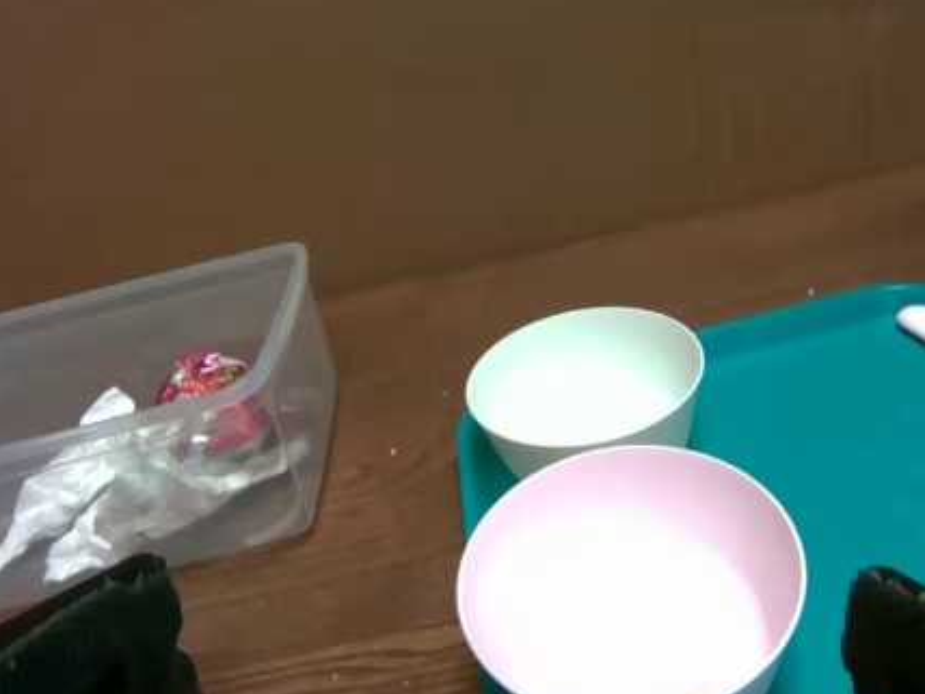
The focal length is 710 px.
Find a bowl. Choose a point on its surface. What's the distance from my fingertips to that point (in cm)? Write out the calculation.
Where the fingertips would meet: pixel (508, 594), depth ≈ 9.5 cm
Bowl: pixel (629, 593), depth ≈ 27.6 cm
Ahead = object depth - fingertip depth = 27.6 - 9.5 = 18.1 cm
Right of the fingertips ≈ 4.6 cm
Down from the fingertips ≈ 6.4 cm
Total distance = √(ahead² + right² + down²) = √(18.1² + 4.6² + 6.4²) = 19.7 cm
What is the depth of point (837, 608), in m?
0.26
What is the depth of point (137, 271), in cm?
61.5
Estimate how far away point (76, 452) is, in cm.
31.0
